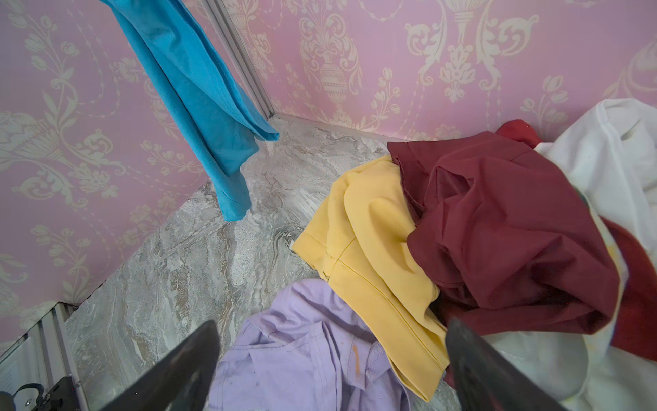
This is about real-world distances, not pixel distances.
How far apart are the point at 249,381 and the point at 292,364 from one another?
89mm

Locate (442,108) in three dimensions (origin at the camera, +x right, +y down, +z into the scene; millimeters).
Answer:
(223, -170, 455)

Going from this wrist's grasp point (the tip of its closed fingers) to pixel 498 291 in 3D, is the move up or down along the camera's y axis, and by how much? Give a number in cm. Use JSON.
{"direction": "down", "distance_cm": 2.7}

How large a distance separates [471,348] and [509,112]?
44.8cm

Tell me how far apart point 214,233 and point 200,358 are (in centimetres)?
50.8

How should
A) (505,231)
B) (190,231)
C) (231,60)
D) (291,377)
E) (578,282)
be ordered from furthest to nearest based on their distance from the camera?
1. (231,60)
2. (190,231)
3. (291,377)
4. (505,231)
5. (578,282)

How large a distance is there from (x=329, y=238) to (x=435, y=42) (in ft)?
1.151

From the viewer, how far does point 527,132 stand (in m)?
0.336

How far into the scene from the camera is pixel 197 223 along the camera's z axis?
57.2 centimetres

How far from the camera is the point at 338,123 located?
2.190 ft

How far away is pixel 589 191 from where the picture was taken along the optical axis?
22.4 cm

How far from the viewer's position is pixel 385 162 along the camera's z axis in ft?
1.481

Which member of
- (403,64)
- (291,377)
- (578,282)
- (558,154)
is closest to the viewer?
(578,282)

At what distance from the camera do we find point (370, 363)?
0.268 m

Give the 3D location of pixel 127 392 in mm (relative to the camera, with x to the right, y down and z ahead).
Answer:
(-53, 47, 60)

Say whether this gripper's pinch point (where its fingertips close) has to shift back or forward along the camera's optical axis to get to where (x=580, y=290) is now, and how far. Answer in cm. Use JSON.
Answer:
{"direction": "forward", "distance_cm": 7.6}

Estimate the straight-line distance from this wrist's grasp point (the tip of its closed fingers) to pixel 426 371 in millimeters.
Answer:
209

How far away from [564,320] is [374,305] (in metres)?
0.166

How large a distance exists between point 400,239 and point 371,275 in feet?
0.197

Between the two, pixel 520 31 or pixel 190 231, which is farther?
pixel 190 231

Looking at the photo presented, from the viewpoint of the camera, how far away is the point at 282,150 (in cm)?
65.4

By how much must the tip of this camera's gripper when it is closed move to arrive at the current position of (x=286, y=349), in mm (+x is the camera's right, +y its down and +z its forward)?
(-58, 138, 217)

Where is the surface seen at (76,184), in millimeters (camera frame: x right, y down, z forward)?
(-564, -32, 512)

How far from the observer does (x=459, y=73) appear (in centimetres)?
39.4

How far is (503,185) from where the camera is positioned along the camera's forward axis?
0.232 meters

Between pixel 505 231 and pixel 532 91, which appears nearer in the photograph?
pixel 505 231

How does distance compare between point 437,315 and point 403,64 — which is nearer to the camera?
point 437,315
